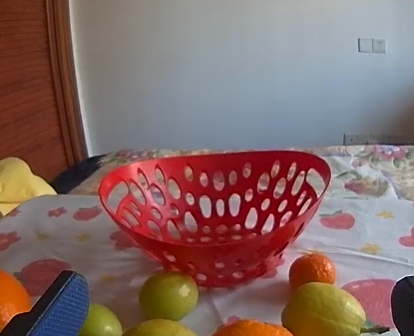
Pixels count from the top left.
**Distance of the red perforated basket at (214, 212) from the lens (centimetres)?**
48.4 centimetres

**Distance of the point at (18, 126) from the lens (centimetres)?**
114.9 centimetres

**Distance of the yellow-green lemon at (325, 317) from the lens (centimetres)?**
24.5 centimetres

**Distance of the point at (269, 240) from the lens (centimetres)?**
30.5 centimetres

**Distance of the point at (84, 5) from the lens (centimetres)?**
220.7 centimetres

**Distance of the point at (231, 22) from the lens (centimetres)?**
206.6 centimetres

